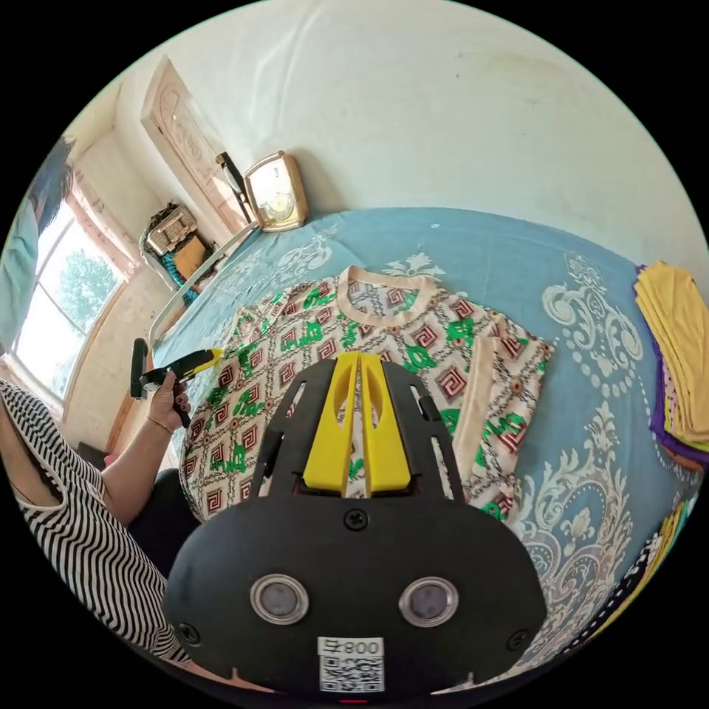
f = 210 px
Q1. I'm wondering how far the point at column 481, row 271 is from the point at column 481, row 279. (in meters)
A1. about 0.026 m

Q2. What's the distance to the point at column 221, row 484 from the camera position, in meters?
A2. about 0.300 m

Q3. Can you measure the point at column 529, row 303 to the point at column 205, row 508, in meters?
A3. about 0.726 m

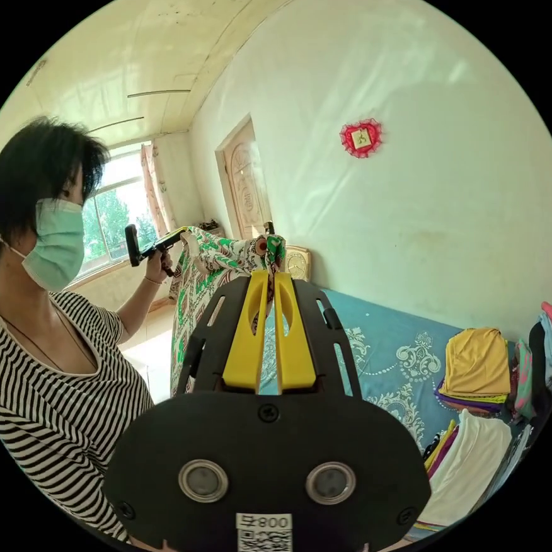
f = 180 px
Q4. I'm wondering how far the point at column 399, row 312 is from the point at column 342, row 238. (in meters)
A4. about 0.676 m

Q5. What's the distance to the point at column 282, row 207 from the camera position, in meters?
A5. about 1.645 m

Q6. Can you measure the point at column 282, row 207 to the point at column 374, row 357, in meters?
A6. about 1.465 m

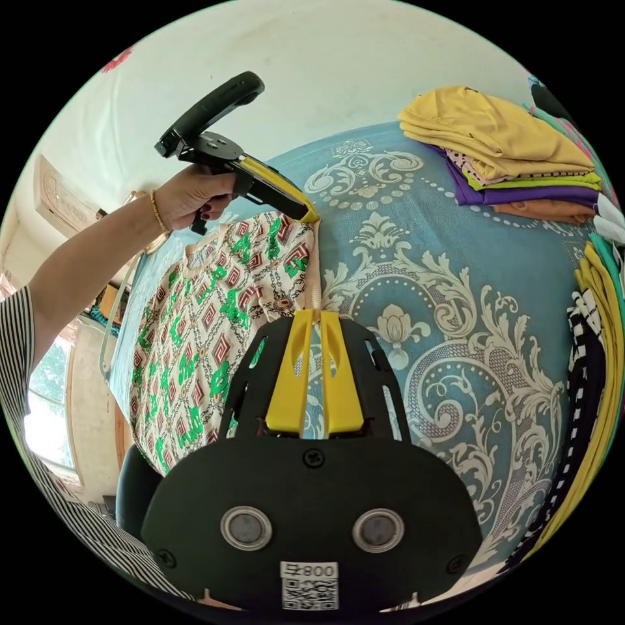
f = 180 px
Q7. I'm wondering how far the point at column 421, row 425 is from the point at column 371, row 170. (in meters)
A7. about 0.425 m

Q8. What's the distance to the point at column 283, row 411 from the camera position, in meters?
A8. about 0.063 m

Q9. Can you measure the point at column 373, row 170 to the point at column 204, row 256, in meters?
A9. about 0.465 m

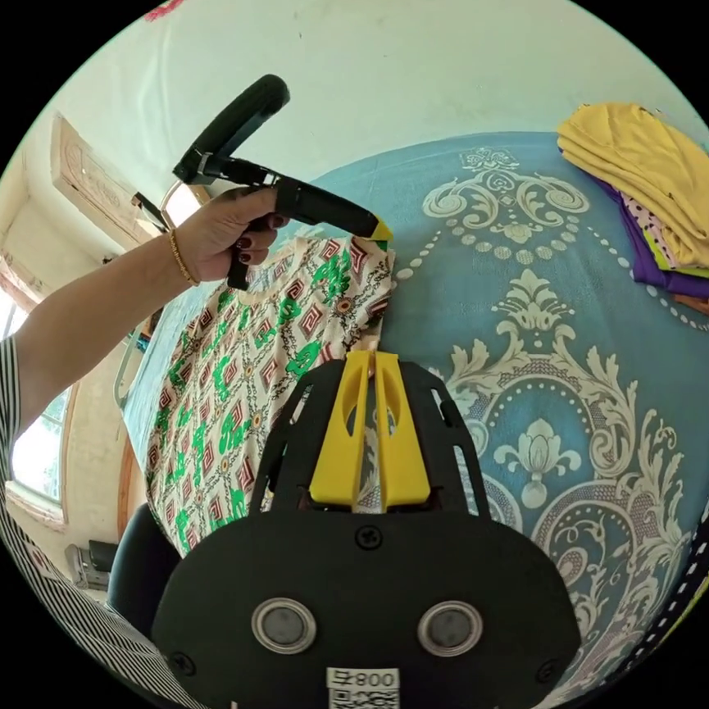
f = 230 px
Q10. I'm wondering how far the point at column 226, row 424 is from the point at column 479, row 317. (in meters)
A10. about 0.368 m

Q11. What's the distance to the point at column 257, row 403 from the camera position, in meters?
A11. about 0.296 m

Q12. Can you measure the point at column 316, row 324 to the point at column 493, row 329, in meters?
A12. about 0.214 m

